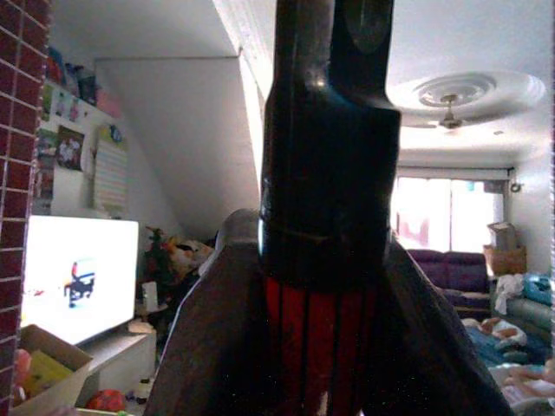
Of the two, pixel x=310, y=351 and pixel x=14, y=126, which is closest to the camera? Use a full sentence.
Of the two, pixel x=310, y=351 and pixel x=14, y=126, the one nearest the camera is pixel x=310, y=351.

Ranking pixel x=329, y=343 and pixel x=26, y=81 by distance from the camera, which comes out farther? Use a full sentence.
Measured from the camera, the farther of pixel x=329, y=343 and pixel x=26, y=81 is pixel x=26, y=81.

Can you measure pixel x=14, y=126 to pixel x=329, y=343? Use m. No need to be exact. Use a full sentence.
The distance separating pixel x=14, y=126 and pixel x=329, y=343 is roughly 0.66 m.

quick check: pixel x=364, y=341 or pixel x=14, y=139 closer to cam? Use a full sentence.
Between pixel x=364, y=341 and pixel x=14, y=139, the one more in the foreground is pixel x=364, y=341.

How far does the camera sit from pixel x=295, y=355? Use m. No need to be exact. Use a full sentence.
In this image, the depth of pixel x=295, y=355 is roughly 0.06 m.

